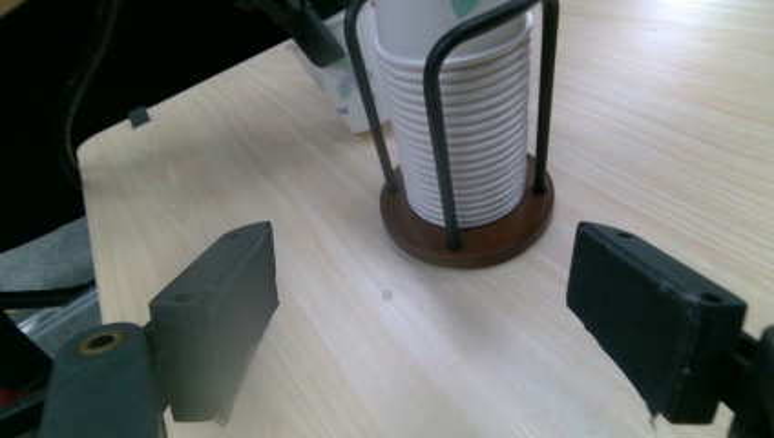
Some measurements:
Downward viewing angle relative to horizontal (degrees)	46 degrees
